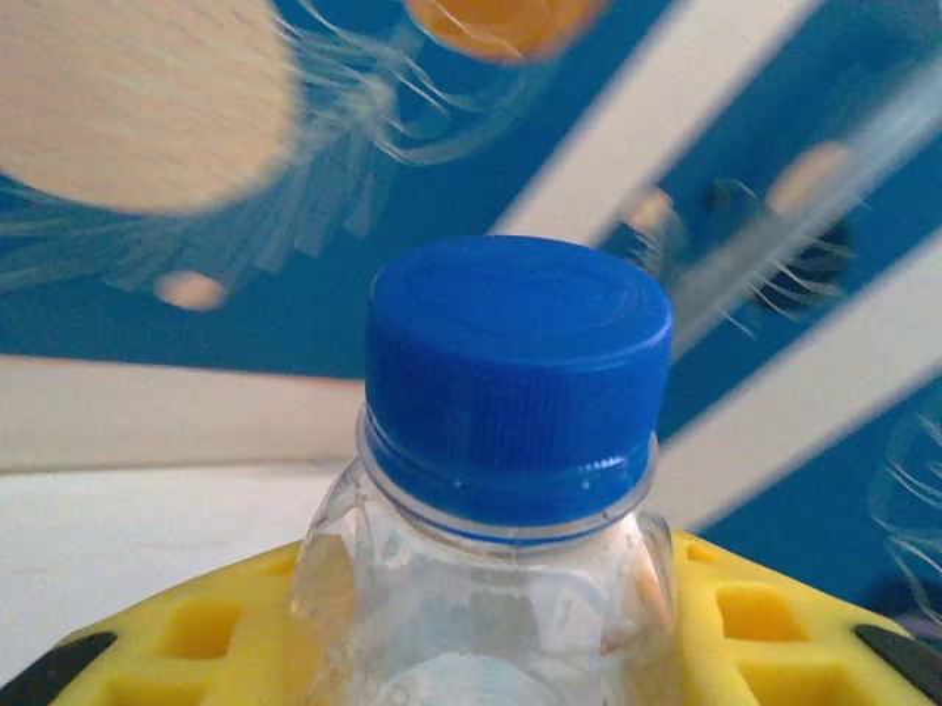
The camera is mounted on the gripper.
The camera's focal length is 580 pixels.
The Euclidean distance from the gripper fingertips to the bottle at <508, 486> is 4cm.
